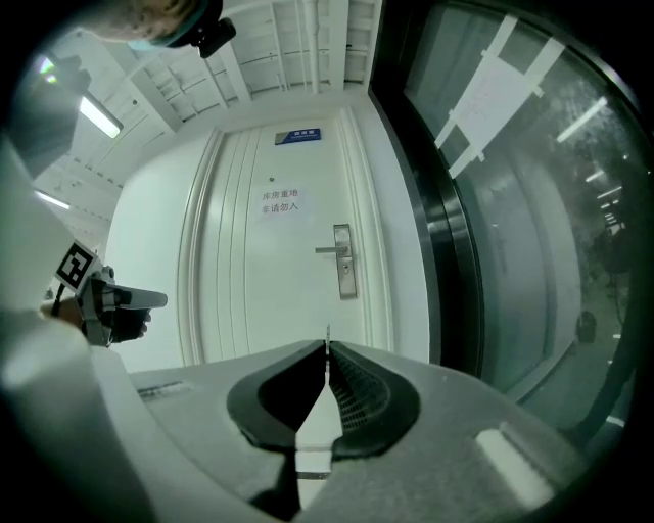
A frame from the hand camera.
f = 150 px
Q1. Find the distance between the point at column 208, row 269 and the camera. Round it.
A1. 27 in.

Q2. Of the two, the point at column 340, row 149 and the point at column 353, row 338, which one is farther back?
A2. The point at column 340, row 149.

Q3. Are the camera and the point at column 365, row 305 separated by more than 42 in? Yes or no?
A3. No.

Q4. Work out how far the point at column 326, row 212 is from the camera's viewpoint. Round it.
A4. 28 in.

Q5. Please report the distance between the lens and the point at column 337, row 217. Round it.
A5. 28 in.

Q6. distance camera the point at column 294, row 249
Round it.
A6. 27 in.

